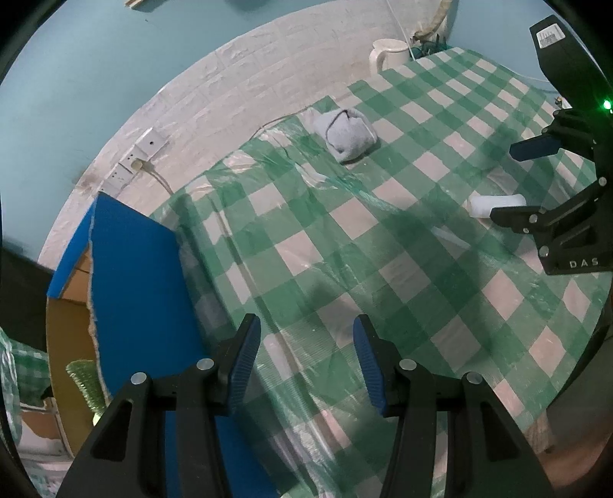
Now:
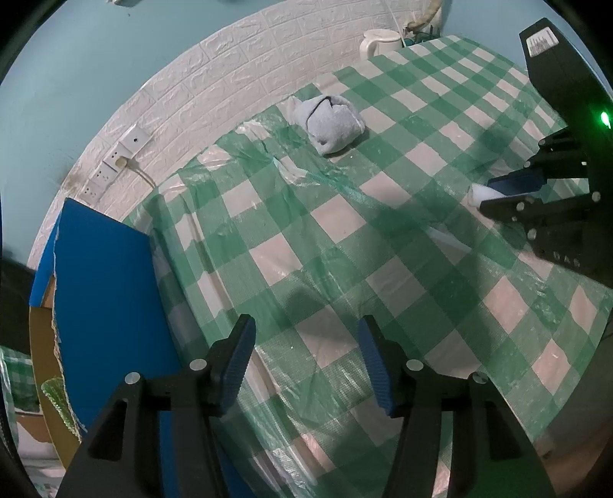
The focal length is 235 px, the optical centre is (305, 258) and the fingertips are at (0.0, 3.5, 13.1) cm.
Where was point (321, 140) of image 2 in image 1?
[339, 149]
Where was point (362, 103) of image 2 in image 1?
[374, 115]
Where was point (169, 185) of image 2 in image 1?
[196, 185]
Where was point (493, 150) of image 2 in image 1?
[492, 158]
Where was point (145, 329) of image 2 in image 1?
[174, 317]
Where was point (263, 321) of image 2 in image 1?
[288, 307]
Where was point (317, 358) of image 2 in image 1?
[336, 340]
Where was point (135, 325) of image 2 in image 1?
[165, 312]
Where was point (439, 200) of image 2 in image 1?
[442, 203]
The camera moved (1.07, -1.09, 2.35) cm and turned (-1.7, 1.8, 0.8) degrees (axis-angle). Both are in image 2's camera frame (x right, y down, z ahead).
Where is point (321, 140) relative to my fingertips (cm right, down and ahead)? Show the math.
Match in image 1: (339, 149)
Lens distortion: small
With the camera's turn undone = (339, 149) rotated by (1.7, -1.8, -0.8) degrees = (330, 140)
Parallax in x = 330 - 321 = 9 px, too small to triangulate
Depth by eye: about 17.3 cm
Right of the camera: about 1.3 cm
Down from the camera: about -9.5 cm
Offset = (right, down, depth) - fingertips = (1.3, -9.5, 17.3) - (0.0, 3.5, 13.1) = (1.3, -13.0, 4.2) cm
Between the fingers? no
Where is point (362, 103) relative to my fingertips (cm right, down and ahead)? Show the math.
Match in image 1: (374, 115)
Lens distortion: too large to triangulate
Depth by eye: about 21.0 cm
Right of the camera: about 6.2 cm
Down from the camera: about -16.9 cm
Offset = (right, down, depth) - fingertips = (6.2, -16.9, 21.0) - (0.0, 3.5, 13.1) = (6.2, -20.4, 7.9) cm
Between the fingers? no
